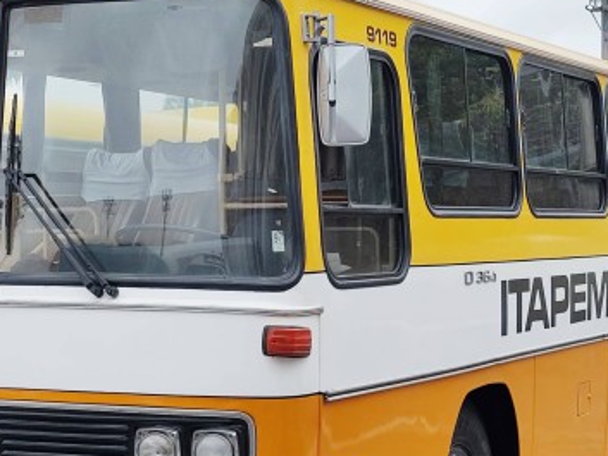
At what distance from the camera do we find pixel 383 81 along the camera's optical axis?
6.58 meters

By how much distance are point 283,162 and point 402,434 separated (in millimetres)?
1457

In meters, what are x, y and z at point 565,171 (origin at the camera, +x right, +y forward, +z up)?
(1.48, 8.63, 0.32)

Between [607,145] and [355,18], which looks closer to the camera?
[355,18]

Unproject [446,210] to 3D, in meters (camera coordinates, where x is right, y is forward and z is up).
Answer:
(0.66, 6.99, 0.08)

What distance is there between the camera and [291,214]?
559 cm

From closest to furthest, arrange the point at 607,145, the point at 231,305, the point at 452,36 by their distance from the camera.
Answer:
the point at 231,305 → the point at 452,36 → the point at 607,145

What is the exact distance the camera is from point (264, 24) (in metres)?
5.69

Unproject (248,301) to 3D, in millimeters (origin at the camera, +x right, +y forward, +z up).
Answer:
(-200, 5475, -269)

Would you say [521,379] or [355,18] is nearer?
[355,18]

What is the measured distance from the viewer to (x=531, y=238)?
8001 mm

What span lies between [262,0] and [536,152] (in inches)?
116

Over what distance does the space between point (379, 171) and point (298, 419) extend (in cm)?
135

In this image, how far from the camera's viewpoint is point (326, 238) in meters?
5.78

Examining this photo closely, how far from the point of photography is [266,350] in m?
5.45

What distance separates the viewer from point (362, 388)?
19.7 ft

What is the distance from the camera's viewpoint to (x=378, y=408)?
6.16 meters

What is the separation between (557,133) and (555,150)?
127 mm

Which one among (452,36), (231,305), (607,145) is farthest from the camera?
(607,145)

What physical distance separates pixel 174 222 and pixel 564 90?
152 inches

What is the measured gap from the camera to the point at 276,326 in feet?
17.9

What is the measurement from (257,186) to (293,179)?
0.45 ft

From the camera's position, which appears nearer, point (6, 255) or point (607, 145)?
point (6, 255)
